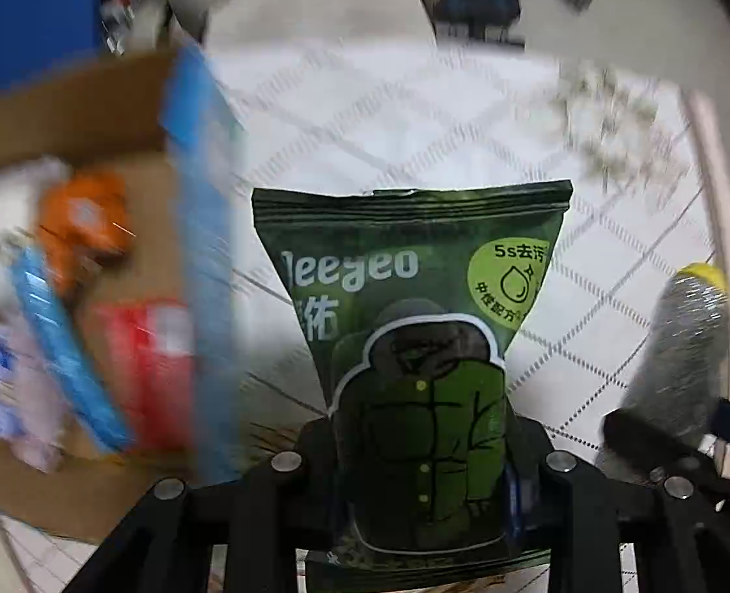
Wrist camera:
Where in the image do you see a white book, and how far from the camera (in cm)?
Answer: I can't answer that: there isn't a white book in the photo.
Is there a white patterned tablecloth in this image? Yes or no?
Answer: Yes.
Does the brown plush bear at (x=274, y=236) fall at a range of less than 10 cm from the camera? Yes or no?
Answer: I can't see the brown plush bear here.
